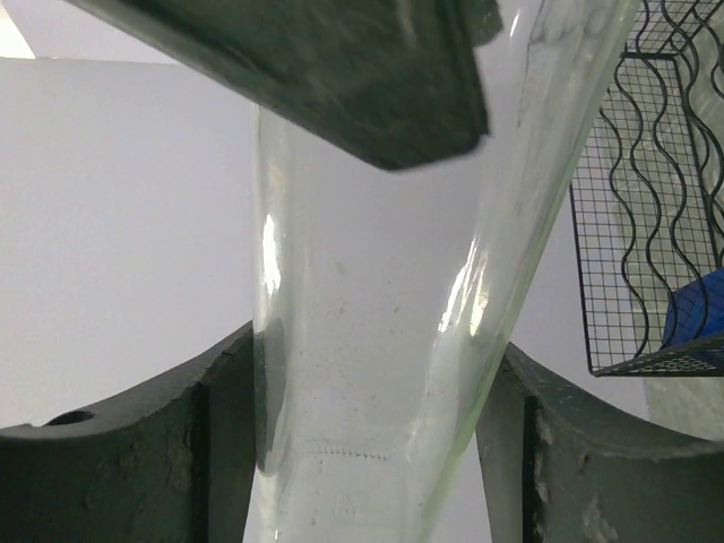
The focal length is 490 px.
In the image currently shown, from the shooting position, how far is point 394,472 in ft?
0.349

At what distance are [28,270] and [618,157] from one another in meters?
0.797

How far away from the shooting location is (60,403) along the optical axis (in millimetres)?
592

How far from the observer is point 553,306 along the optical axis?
0.638 meters

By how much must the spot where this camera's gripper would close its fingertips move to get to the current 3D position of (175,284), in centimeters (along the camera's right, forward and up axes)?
(-24.2, 49.5, 0.2)

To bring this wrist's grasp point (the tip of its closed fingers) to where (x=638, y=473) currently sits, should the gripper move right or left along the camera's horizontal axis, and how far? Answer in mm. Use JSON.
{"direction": "right", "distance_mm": 26}

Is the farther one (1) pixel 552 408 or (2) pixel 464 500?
(2) pixel 464 500

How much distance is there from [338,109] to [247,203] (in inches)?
25.47

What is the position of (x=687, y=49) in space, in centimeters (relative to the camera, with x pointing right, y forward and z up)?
(36.7, 52.2, 25.1)

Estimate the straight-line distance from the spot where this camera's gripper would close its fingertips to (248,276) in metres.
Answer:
0.518

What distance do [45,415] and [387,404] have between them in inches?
24.87

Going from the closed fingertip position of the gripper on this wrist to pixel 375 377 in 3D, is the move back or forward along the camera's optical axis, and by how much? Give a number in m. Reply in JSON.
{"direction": "back", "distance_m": 0.055}

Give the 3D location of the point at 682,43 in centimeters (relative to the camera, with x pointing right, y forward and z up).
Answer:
(36.7, 53.1, 26.1)

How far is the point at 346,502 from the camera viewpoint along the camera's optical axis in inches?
4.39

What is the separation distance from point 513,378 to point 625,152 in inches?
26.38

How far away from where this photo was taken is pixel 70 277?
2.081 feet

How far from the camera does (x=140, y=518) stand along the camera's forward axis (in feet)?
0.233

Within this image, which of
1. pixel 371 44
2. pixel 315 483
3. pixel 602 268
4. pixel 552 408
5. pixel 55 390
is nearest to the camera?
pixel 371 44

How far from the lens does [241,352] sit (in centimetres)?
11.8

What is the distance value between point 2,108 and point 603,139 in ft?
2.831

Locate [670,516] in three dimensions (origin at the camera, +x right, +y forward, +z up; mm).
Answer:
(33, 50, -26)

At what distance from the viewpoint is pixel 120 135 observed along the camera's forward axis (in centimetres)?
69.8

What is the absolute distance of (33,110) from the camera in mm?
705

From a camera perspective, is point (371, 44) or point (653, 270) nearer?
point (371, 44)

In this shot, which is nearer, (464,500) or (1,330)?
(464,500)

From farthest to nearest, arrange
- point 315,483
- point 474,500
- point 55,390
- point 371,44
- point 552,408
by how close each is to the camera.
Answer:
point 55,390
point 474,500
point 315,483
point 552,408
point 371,44

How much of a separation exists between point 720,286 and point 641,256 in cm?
23.6
